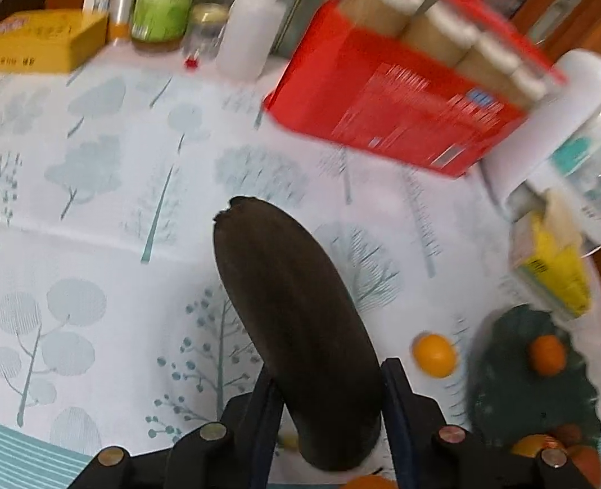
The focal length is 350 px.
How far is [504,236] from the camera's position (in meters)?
0.419

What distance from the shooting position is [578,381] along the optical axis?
0.967 feet

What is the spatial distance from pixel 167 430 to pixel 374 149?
1.127 feet

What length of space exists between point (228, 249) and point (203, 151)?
8.98 inches

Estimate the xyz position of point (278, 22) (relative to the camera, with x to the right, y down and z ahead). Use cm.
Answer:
(-3.0, -25.7, 34.1)

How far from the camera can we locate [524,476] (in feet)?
0.177

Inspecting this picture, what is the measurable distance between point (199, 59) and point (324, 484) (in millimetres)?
469

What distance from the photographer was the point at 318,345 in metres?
0.094

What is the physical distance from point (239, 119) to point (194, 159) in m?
0.083

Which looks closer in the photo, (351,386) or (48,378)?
(351,386)

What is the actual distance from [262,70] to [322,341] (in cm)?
39.9

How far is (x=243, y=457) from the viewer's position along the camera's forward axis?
7.0cm

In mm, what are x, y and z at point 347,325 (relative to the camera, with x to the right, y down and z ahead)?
(14, 24, 99)

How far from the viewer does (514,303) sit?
0.346 metres

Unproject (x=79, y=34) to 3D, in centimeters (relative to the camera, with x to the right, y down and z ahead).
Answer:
(-25.9, -25.1, 28.5)

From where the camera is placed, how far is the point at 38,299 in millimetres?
178

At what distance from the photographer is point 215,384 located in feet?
0.638

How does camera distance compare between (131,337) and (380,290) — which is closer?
(131,337)

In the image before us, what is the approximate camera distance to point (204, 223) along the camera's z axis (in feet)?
0.847

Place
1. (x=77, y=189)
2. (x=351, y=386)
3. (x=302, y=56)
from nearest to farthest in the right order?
(x=351, y=386), (x=77, y=189), (x=302, y=56)

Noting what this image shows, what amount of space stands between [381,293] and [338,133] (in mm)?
181

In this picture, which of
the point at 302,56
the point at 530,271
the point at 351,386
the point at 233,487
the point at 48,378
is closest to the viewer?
the point at 233,487

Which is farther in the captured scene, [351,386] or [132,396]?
[132,396]
